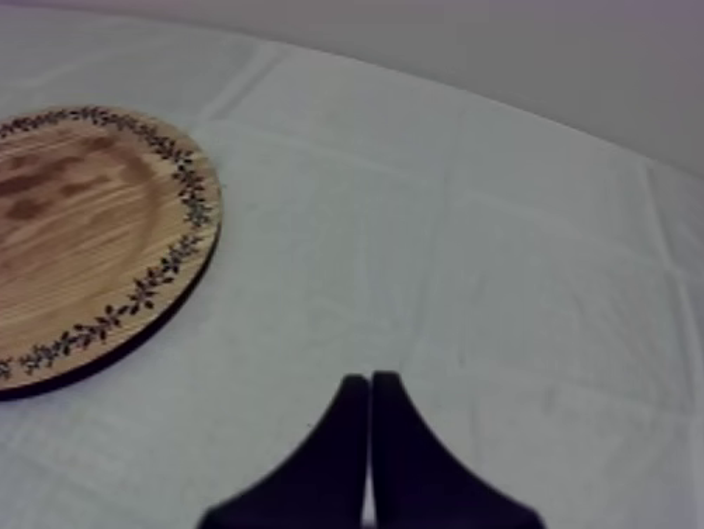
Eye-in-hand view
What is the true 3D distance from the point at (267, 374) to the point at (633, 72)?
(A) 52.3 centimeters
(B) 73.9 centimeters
(A) 52.3 centimeters
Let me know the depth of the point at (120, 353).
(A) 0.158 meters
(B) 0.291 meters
(B) 0.291 meters
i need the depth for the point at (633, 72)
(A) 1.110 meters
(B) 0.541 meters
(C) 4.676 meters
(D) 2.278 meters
(B) 0.541 meters
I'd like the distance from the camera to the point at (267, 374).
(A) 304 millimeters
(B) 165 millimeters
(A) 304 millimeters
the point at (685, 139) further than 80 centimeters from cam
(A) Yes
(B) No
(B) No
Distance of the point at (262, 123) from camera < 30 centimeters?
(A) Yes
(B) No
(B) No
